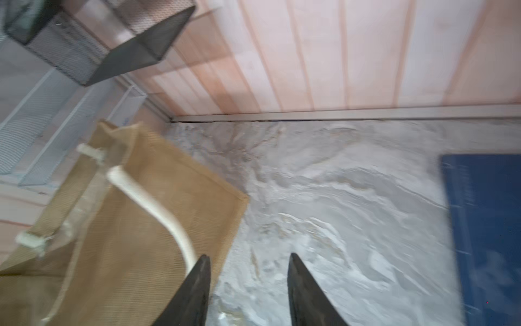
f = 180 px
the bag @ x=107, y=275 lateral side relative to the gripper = left
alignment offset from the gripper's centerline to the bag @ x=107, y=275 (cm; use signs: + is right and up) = -16.2, -11.2
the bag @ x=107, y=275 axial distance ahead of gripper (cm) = 6.6
